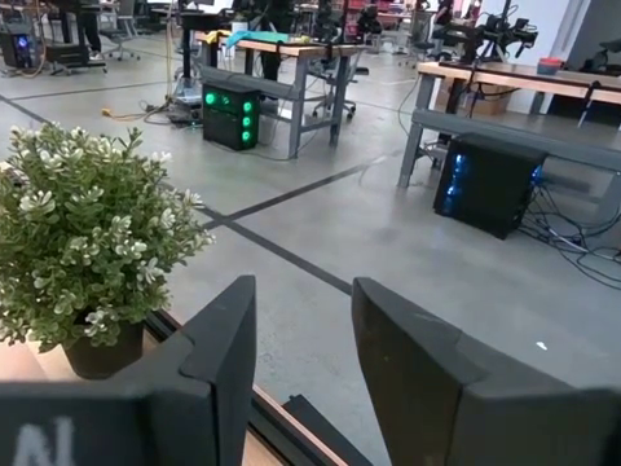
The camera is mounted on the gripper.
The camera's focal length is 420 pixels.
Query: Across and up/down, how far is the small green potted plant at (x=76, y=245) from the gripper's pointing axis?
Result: Left: 4.9 inches, down: 1.8 inches.
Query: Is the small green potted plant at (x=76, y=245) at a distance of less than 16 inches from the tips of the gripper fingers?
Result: Yep.
